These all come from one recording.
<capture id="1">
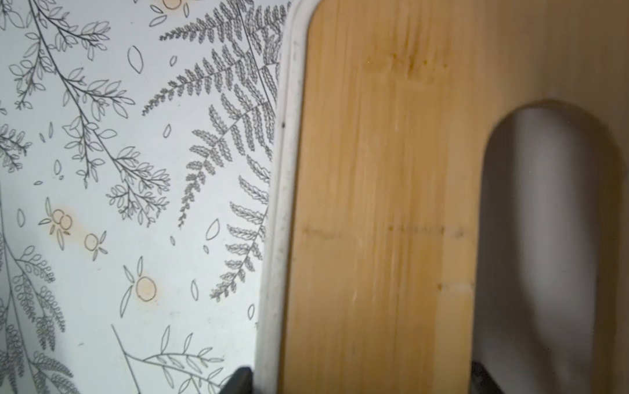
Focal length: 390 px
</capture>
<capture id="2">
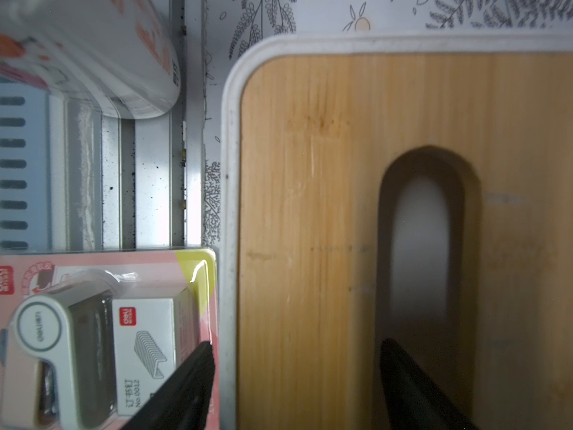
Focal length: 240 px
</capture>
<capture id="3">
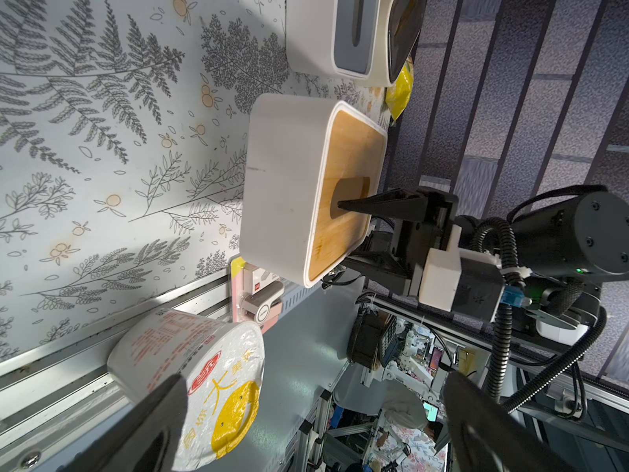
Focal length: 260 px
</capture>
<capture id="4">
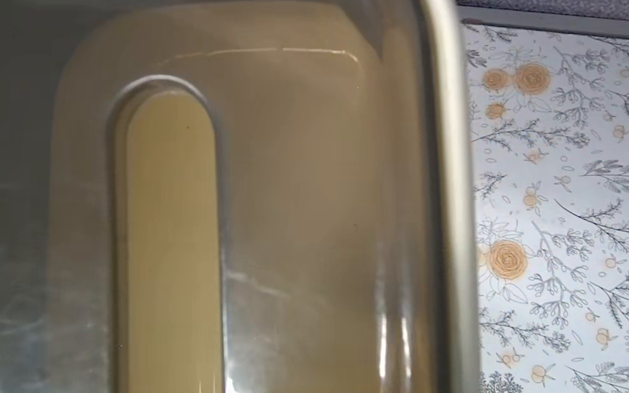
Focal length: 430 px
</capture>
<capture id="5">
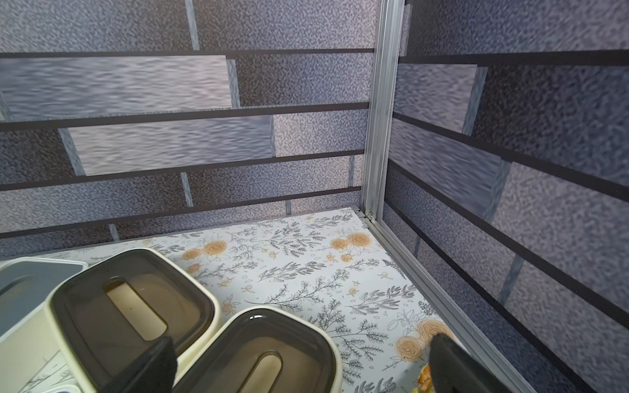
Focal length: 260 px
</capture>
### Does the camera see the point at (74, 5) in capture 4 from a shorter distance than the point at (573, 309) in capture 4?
Yes

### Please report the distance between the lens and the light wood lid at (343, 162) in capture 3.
Approximately 20.4 cm.

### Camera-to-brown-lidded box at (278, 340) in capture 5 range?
That's 22.9 cm.

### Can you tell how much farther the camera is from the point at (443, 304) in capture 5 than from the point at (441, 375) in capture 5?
About 31.8 cm.

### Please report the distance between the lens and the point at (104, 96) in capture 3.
It's about 16.5 cm away.

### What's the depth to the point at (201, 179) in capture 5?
Approximately 52.1 cm.

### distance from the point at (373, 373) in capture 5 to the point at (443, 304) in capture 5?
Looks like 19.5 cm.

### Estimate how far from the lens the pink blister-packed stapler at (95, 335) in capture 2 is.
Around 11.7 cm.

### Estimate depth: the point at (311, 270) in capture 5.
Depth: 41.3 cm.

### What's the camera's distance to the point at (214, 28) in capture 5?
It's roughly 43.9 cm from the lens.

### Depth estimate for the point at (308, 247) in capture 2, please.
I'd say 7.1 cm.

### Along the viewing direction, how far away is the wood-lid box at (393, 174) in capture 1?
Its depth is about 8.0 cm.

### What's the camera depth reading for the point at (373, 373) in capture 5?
Depth: 27.5 cm.

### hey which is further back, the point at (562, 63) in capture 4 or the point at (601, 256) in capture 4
I'd go with the point at (562, 63) in capture 4.

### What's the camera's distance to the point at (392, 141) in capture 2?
Approximately 6.9 cm.

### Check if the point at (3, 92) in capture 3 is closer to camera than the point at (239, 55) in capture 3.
Yes

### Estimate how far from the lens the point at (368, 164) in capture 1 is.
Approximately 8.1 cm.

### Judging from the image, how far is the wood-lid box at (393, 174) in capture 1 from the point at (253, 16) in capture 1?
Roughly 10.2 cm in a straight line.

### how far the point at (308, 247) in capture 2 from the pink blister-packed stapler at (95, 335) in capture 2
About 11.7 cm, straight-line.

